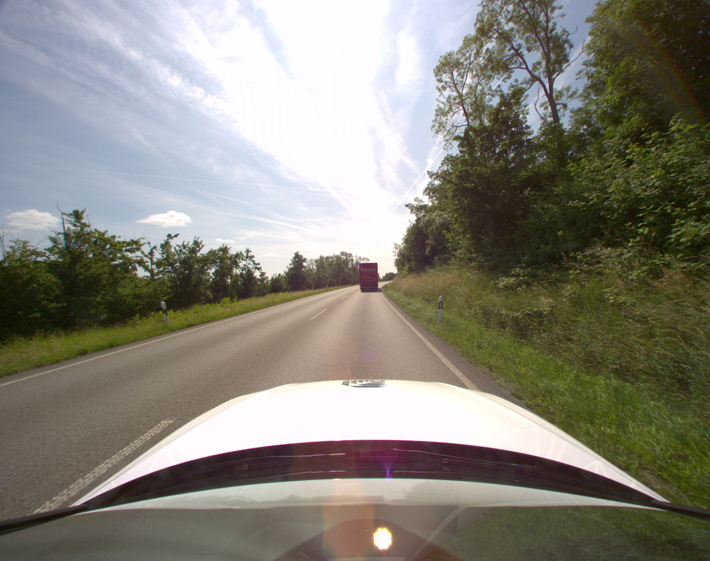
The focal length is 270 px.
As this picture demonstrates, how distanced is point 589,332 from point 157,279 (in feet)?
106

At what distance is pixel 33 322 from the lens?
50.0 feet

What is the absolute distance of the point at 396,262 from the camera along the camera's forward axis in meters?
61.0

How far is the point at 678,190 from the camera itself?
6.02 metres

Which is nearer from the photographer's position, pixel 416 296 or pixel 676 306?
pixel 676 306

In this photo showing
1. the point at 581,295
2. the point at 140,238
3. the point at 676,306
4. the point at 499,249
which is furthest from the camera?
the point at 140,238

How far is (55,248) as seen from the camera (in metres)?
20.0

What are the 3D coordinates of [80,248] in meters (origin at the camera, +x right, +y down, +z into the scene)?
(-19.30, -2.07, 18.34)

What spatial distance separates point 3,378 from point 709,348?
11049mm

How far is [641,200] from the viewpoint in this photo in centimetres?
649

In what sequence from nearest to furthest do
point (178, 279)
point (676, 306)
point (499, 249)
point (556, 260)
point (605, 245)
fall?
point (676, 306) → point (605, 245) → point (556, 260) → point (499, 249) → point (178, 279)

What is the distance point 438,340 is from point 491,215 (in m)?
9.57

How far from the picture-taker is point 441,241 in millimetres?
28686

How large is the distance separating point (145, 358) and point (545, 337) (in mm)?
8806

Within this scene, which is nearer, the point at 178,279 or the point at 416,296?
the point at 416,296

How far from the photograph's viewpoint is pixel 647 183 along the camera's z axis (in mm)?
6469

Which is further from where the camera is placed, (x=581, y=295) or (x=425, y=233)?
(x=425, y=233)

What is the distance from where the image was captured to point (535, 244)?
1020cm

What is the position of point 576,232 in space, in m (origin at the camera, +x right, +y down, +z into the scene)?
(6.82, -1.42, 8.35)

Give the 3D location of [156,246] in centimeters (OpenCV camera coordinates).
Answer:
(-2214, -343, 2891)

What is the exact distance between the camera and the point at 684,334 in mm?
3961

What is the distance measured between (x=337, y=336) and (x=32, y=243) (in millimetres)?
21338

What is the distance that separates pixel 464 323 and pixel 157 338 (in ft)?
31.1
